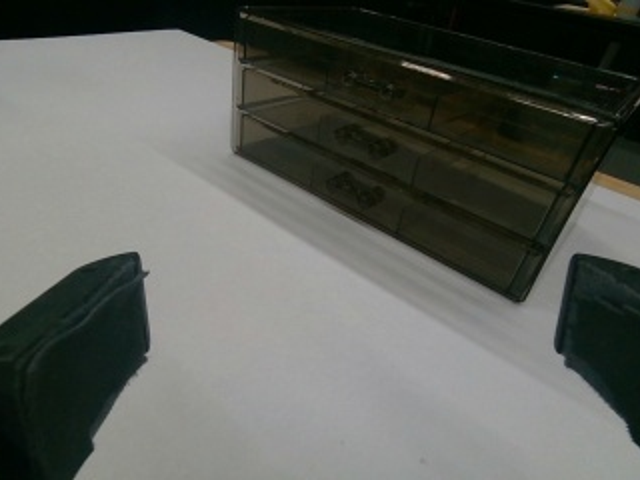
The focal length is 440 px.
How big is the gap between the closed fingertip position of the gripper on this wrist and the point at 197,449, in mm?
87

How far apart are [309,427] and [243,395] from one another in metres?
0.028

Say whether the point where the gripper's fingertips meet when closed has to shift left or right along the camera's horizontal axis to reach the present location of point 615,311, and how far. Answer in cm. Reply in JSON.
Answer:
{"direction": "right", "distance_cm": 4.5}

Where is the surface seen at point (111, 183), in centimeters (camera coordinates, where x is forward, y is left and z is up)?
(28.0, 13.6, 3.7)

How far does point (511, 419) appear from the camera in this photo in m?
0.169

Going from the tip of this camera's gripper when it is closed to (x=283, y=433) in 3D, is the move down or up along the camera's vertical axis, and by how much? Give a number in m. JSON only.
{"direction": "down", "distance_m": 0.062}

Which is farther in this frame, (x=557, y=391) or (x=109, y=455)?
(x=557, y=391)

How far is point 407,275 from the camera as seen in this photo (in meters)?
0.237

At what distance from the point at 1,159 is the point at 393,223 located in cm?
26.5

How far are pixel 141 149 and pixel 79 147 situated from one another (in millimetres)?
44

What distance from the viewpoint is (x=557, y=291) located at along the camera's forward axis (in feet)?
0.786

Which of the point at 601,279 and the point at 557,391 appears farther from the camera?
the point at 557,391

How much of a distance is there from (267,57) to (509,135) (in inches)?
6.46

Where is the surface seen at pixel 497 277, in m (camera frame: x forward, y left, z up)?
(0.234, -0.095, -0.020)

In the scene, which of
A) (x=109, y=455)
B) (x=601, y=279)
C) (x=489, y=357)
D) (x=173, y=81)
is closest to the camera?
(x=601, y=279)

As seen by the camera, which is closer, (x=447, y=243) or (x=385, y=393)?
(x=385, y=393)

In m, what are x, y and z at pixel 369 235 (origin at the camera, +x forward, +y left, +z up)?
(0.267, -0.030, 0.003)

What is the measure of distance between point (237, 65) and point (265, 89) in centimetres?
3.1

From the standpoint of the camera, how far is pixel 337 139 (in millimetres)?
274

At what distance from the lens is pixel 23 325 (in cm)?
6.1

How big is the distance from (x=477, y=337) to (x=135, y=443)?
149 millimetres

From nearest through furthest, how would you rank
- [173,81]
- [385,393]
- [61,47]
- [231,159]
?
[385,393]
[231,159]
[173,81]
[61,47]

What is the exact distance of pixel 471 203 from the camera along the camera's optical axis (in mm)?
233

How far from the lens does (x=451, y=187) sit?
237 millimetres

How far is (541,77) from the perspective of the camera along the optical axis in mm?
295

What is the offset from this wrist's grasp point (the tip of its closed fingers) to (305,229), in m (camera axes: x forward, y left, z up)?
(0.151, 0.016, 0.013)

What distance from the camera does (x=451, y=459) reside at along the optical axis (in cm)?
15.3
